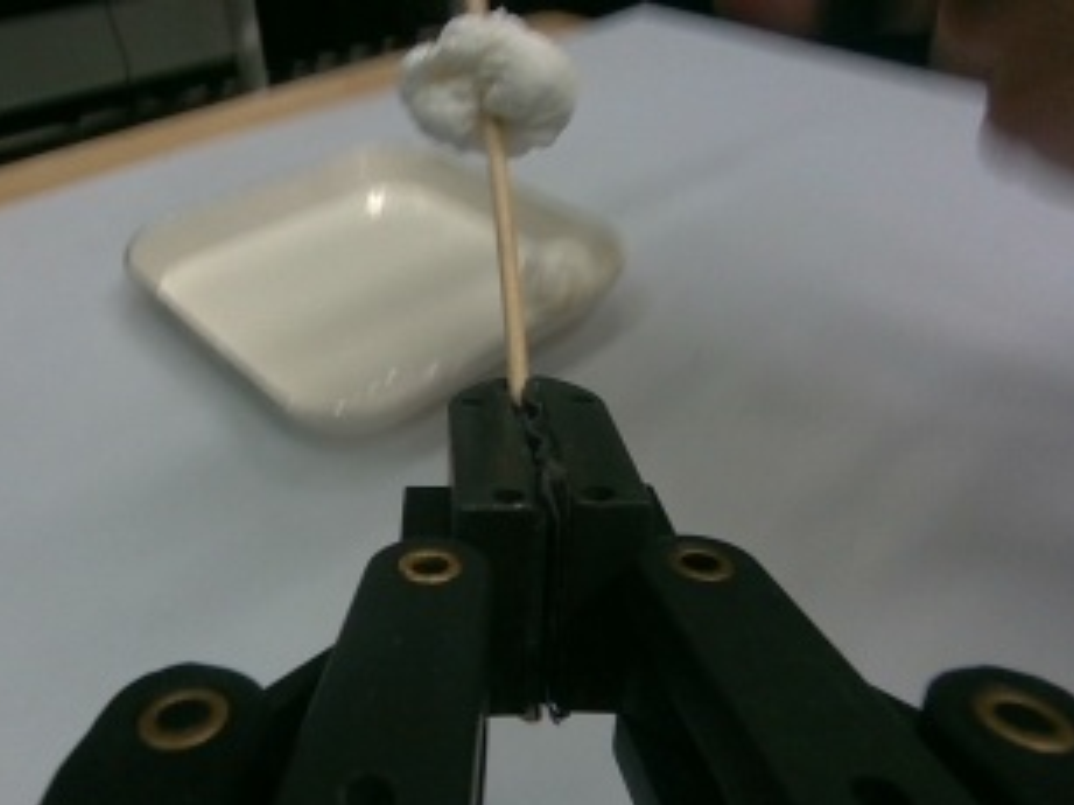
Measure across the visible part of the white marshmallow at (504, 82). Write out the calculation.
Real size ≈ 4.0 cm
Endpoints: (404, 75), (575, 87)
Size in pixels = √((575 - 404)² + (87 - 75)²) = 171 px
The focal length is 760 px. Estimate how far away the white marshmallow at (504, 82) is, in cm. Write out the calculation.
Distance from the camera = focal length × real size / size in pixels = 760 × 4.0 / 171 = 17.8 cm
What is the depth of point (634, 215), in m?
0.344
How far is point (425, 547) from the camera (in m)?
0.075
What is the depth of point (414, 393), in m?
0.232
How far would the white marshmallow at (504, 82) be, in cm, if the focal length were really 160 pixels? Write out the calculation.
Distance from the camera = focal length × real size / size in pixels = 160 × 4.0 / 171 = 3.7 cm
